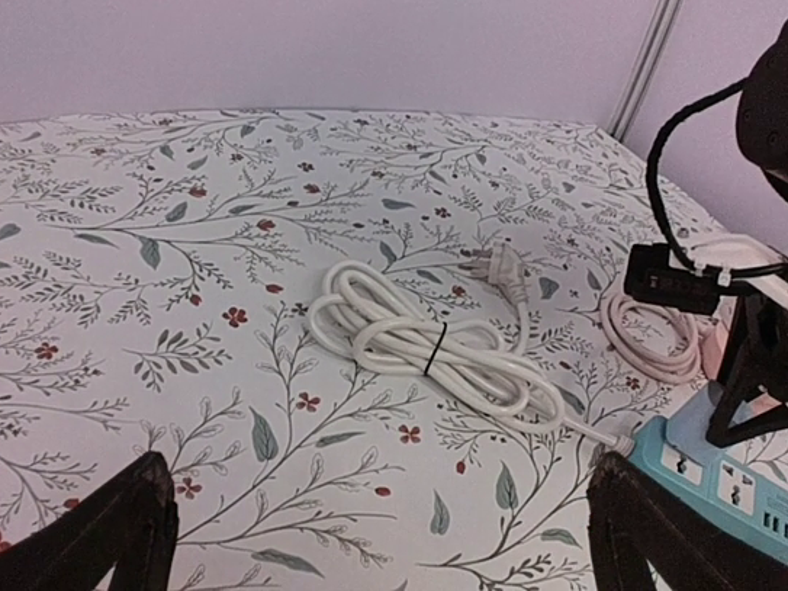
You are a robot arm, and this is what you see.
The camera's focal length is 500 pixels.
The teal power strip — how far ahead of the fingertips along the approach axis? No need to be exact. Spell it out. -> Eight centimetres.
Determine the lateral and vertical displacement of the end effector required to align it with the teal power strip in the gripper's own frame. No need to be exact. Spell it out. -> Right: twenty-two centimetres, down: sixteen centimetres.
